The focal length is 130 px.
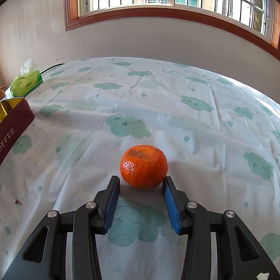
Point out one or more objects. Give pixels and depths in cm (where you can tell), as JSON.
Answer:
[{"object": "lone mandarin", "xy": [143, 166], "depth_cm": 10.2}, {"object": "bench", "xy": [206, 129], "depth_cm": 17.1}, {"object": "wood-framed window", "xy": [174, 8]}]

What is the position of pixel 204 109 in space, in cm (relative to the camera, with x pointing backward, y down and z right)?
(-21.5, -5.6, 11.5)

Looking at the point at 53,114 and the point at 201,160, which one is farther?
the point at 53,114

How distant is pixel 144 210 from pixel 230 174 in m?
0.109

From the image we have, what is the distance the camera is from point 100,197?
0.087m

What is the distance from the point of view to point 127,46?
695 mm

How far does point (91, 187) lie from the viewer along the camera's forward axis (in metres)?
0.121

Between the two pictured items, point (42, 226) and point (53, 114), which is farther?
point (53, 114)

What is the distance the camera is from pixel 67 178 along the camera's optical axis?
127mm

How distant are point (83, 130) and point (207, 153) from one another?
0.554 ft

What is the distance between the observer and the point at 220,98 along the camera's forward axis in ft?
0.822

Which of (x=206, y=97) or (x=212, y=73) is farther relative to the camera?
(x=212, y=73)

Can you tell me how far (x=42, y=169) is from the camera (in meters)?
0.132

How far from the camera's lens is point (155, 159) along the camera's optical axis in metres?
0.106

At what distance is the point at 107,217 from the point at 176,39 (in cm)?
84.5

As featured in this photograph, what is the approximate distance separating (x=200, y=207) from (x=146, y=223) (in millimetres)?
54

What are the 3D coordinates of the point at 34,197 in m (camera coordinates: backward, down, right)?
(-0.106, 0.064, -0.122)

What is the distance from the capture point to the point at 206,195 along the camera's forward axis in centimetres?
11.4
